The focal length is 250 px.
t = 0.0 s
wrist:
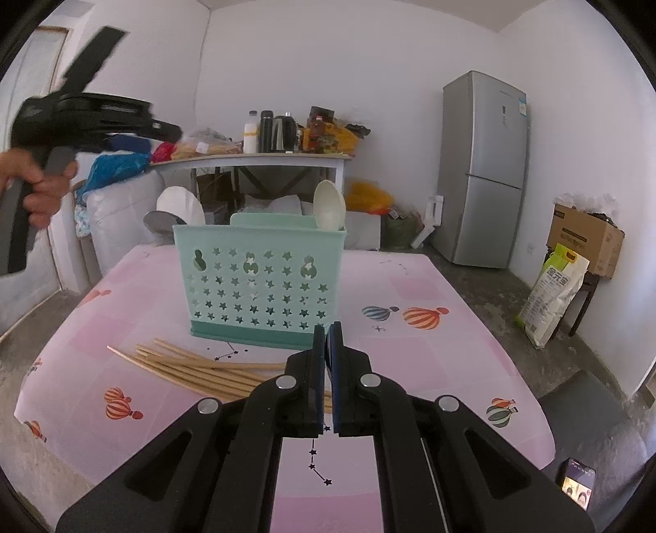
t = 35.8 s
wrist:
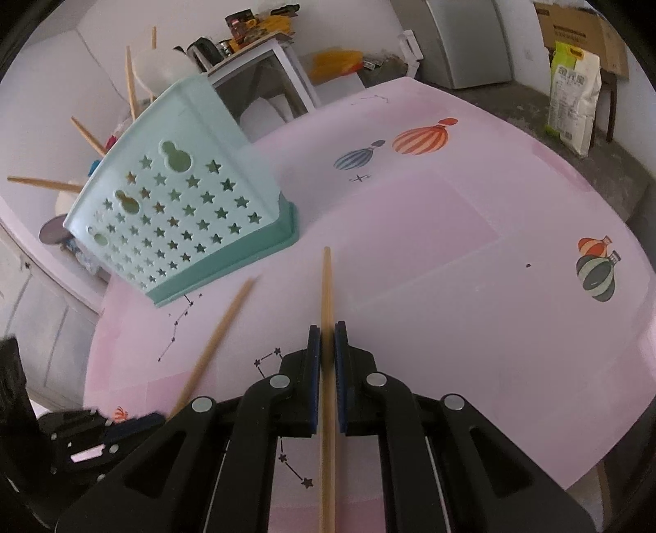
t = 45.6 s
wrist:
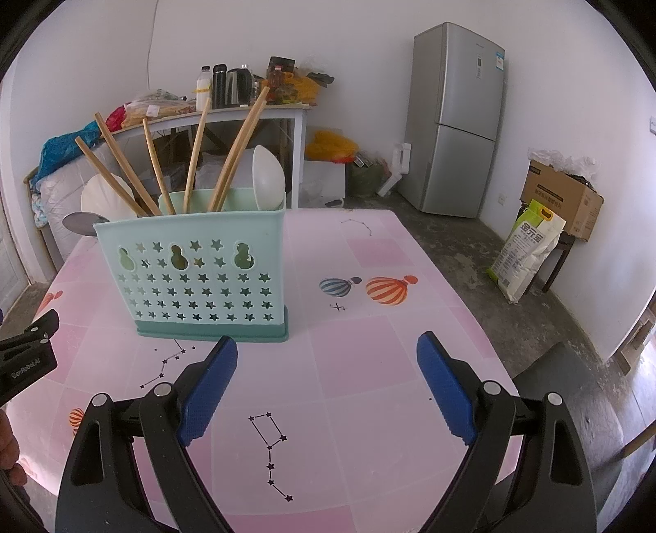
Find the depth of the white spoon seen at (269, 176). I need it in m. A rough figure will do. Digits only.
0.18

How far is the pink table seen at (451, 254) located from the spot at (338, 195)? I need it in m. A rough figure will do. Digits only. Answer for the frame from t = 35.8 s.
0.11

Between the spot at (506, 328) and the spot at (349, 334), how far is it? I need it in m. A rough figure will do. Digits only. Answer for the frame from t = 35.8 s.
0.08

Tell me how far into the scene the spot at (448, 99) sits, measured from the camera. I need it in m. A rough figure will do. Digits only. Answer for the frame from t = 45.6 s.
1.32

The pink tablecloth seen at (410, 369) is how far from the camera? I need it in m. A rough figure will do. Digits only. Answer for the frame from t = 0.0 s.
0.26

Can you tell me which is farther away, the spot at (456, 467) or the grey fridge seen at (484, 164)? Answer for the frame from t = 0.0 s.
grey fridge seen at (484, 164)

